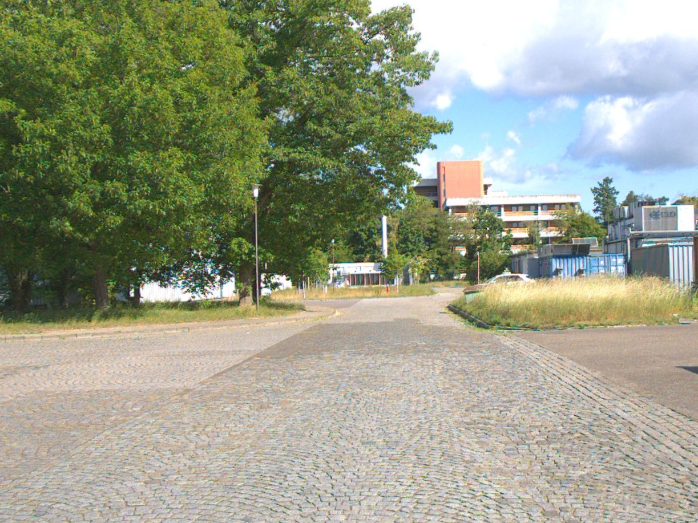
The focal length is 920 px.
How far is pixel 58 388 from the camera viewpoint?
14.2 meters

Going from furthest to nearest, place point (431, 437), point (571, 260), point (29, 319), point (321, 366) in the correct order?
point (571, 260) → point (29, 319) → point (321, 366) → point (431, 437)

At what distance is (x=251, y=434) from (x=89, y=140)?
20270mm

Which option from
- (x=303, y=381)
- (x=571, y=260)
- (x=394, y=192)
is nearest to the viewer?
(x=303, y=381)

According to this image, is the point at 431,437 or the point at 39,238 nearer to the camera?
the point at 431,437

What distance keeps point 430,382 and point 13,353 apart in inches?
519

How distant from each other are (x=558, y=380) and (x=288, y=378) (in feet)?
13.9

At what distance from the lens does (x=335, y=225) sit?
4352 cm

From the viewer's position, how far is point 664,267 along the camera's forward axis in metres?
37.7

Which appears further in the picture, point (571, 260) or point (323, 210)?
point (571, 260)

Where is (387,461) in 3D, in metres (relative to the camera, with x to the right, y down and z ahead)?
(0.32, 1.59, 7.69)

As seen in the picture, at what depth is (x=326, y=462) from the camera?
7765 millimetres

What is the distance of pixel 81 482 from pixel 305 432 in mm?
2672

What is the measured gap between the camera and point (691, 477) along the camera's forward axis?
7.10 metres

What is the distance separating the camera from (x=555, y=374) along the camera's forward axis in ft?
48.2

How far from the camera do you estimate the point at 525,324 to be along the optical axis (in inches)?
1085

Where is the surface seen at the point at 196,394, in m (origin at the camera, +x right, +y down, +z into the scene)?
(-2.10, 1.75, 12.84)

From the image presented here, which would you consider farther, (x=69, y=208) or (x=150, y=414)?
(x=69, y=208)

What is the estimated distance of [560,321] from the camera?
2686 cm

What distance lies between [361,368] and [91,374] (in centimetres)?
479

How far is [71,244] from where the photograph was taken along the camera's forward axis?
33903 mm

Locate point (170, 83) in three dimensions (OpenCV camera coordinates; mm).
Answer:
(-5544, -5272, 29111)

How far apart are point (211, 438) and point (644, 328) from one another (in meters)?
18.3
